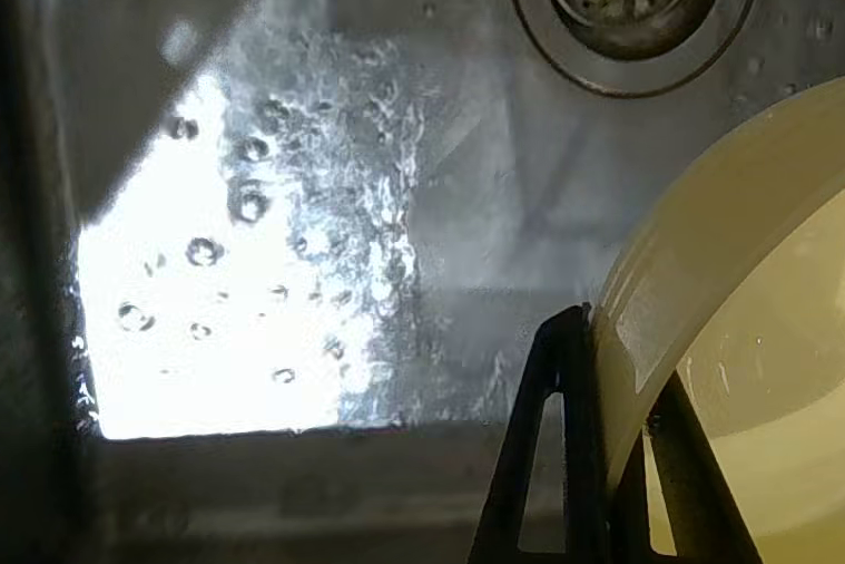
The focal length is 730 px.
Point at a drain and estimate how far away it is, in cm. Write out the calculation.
Pixel: (631, 19)
Edge pixels: (523, 26), (739, 26)
Size in pixels = 739 - 523 = 216 px
Actual size: about 10.0 cm
Distance from the camera = focal length * actual size / size in pixels = 730 * 10.0 / 216 = 33.8 cm
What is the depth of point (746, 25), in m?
0.329
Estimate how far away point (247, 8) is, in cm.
28.3
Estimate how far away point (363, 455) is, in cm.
35.3
